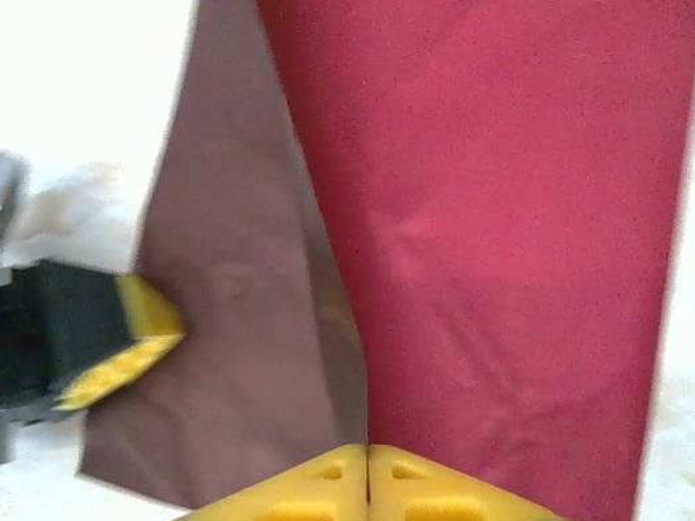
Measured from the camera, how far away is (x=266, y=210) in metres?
0.282

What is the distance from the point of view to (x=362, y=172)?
0.907 feet

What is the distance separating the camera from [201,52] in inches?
11.92

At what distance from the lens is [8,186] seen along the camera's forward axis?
0.251 m

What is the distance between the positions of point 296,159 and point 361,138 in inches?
1.45

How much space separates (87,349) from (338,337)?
114 millimetres

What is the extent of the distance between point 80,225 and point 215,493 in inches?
6.48

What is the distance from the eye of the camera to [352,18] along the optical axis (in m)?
0.290

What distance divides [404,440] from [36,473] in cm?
19.8

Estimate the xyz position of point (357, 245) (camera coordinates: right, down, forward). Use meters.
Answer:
(0.005, -0.008, 0.272)

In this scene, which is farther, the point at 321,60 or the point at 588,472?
the point at 321,60

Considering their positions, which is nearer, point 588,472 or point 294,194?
point 588,472

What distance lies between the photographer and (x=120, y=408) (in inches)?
10.94

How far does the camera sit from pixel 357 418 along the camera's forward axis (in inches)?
10.15

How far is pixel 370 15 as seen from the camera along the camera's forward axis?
0.289 meters

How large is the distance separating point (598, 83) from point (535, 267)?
10.1cm

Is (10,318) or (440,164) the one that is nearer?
(10,318)

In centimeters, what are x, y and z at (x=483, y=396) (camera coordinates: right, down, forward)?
(6.6, 6.6, 25.1)

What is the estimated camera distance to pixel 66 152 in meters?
0.306

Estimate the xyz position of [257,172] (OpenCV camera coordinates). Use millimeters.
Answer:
(-48, -47, 286)

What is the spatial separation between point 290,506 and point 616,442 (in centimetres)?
22.2
